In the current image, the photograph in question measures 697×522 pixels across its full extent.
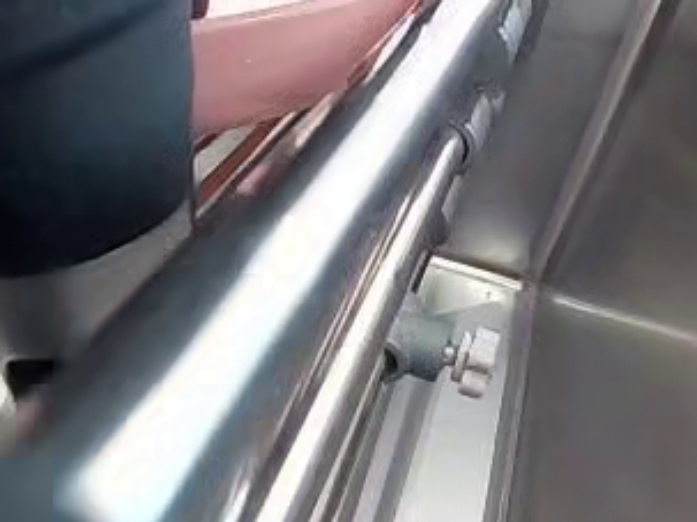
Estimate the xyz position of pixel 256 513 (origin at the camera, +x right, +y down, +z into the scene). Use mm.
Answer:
(-12, 32, 88)

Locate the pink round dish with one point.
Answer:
(339, 28)

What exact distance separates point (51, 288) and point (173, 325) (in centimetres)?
2.1

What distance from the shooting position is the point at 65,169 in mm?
52

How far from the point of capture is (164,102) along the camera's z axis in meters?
0.06

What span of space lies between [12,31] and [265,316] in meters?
0.03

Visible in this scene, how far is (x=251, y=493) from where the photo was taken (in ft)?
0.28

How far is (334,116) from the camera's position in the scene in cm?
8.0

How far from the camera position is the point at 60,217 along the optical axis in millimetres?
55

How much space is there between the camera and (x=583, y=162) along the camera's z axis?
322mm

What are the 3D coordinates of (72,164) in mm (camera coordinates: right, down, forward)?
(-22, -8, 52)

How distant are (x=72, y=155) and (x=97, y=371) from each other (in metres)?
0.02

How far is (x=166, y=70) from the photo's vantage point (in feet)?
0.19

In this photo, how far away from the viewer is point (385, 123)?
0.252 ft
